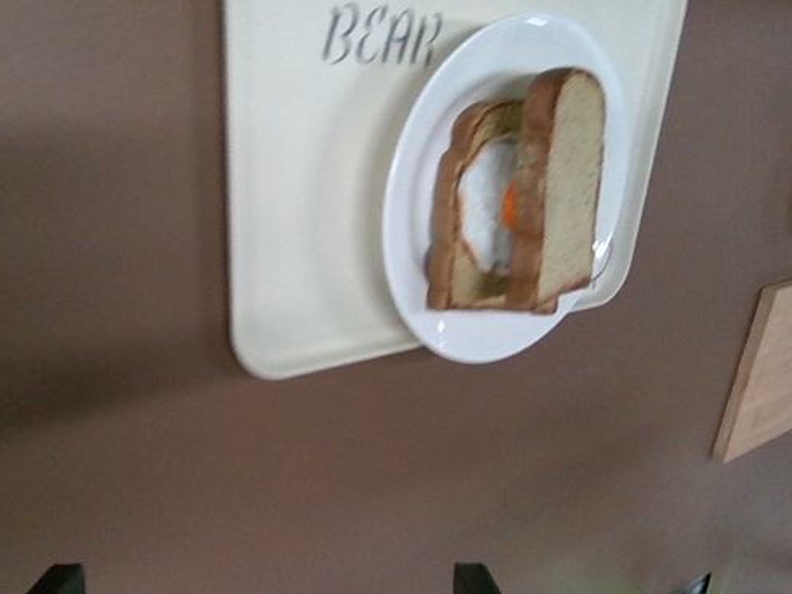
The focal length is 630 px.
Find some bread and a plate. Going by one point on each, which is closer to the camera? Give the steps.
Bread: pixel (554, 126), depth ≈ 34.7 cm
Plate: pixel (496, 61), depth ≈ 39.5 cm
Depths: 34.7 < 39.5
Answer: bread
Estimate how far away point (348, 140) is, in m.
0.366
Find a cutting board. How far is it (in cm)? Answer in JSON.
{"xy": [773, 400], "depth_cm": 82.5}
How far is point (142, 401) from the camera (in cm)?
35.1
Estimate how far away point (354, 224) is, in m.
0.388
